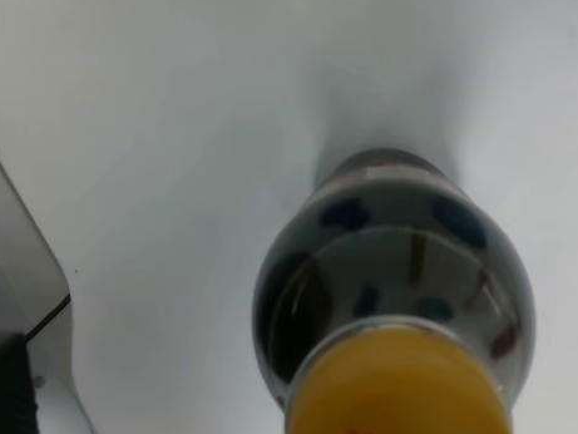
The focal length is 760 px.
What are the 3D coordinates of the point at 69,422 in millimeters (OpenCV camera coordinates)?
(-149, 139, 533)

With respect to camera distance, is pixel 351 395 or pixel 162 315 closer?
pixel 351 395

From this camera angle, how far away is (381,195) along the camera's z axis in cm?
17.6

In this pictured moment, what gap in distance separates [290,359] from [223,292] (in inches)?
8.10

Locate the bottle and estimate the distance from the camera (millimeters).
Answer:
[398, 271], 144 millimeters

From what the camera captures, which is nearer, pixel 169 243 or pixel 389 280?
pixel 389 280

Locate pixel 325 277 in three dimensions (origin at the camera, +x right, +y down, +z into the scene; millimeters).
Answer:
(7, 12, 150)

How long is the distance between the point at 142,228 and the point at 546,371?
0.194 metres

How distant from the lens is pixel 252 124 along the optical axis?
0.342 metres

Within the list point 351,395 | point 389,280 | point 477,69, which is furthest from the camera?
point 477,69

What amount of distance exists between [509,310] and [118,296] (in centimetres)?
23.9

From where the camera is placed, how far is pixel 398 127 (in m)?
0.337

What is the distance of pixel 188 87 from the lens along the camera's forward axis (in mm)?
342

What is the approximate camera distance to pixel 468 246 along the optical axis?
154 millimetres

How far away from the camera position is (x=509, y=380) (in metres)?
0.157

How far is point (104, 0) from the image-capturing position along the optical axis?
1.114 ft

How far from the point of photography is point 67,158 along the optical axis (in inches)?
13.80

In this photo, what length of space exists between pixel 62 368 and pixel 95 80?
24.9 centimetres
